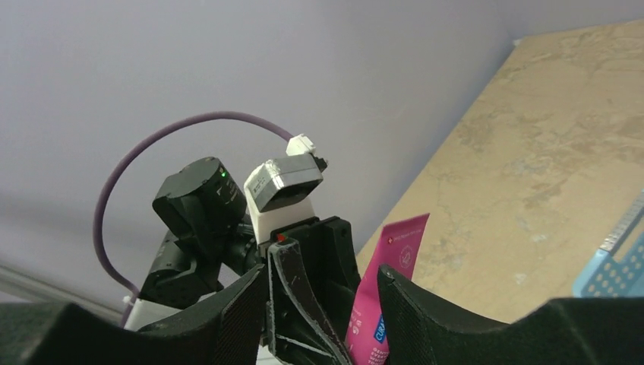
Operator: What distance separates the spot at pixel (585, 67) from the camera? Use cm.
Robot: 61.7cm
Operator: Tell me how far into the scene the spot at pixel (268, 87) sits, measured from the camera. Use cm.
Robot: 64.5cm
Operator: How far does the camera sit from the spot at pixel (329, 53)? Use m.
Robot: 0.670m
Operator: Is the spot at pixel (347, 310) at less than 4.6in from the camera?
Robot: no
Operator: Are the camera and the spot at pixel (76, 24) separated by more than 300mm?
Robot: yes
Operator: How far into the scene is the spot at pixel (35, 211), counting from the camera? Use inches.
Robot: 22.0in
